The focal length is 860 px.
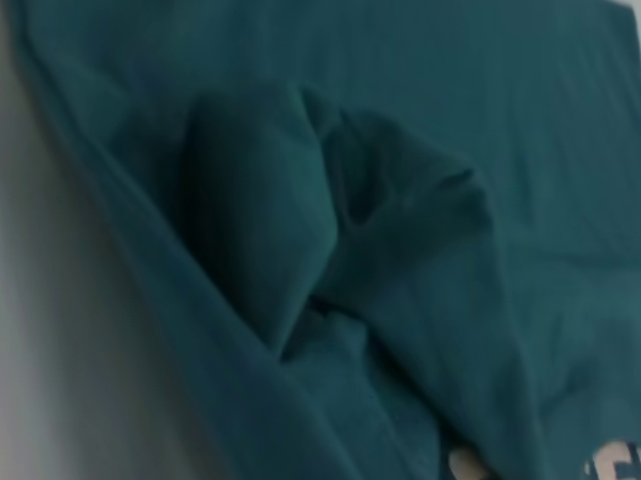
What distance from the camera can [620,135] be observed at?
573 mm

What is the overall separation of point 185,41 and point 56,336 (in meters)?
0.116

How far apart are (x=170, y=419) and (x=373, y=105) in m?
0.179

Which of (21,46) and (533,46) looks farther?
(533,46)

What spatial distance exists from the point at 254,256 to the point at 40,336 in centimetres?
6.6

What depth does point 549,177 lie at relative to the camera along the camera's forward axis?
0.472 meters

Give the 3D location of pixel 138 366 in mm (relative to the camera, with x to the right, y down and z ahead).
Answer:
(-49, 34, 229)

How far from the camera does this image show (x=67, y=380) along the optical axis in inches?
8.30

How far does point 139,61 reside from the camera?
26.3 cm

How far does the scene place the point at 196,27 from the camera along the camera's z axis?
11.44 inches

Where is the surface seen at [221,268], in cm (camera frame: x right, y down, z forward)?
(-2.9, 0.8, 25.1)

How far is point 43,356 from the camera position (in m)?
0.208

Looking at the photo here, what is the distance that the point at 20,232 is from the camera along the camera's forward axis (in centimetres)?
21.4

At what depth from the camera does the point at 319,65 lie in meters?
0.342

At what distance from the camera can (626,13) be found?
26.55 inches

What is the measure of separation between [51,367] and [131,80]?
94 mm

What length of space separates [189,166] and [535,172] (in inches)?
9.93

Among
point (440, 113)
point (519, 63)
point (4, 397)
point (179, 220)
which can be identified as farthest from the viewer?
point (519, 63)

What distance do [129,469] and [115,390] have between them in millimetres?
20

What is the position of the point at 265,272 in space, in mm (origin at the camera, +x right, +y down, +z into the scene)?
(-16, 9, 248)

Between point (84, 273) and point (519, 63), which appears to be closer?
point (84, 273)

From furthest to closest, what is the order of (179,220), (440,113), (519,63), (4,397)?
1. (519,63)
2. (440,113)
3. (179,220)
4. (4,397)

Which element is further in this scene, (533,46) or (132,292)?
(533,46)
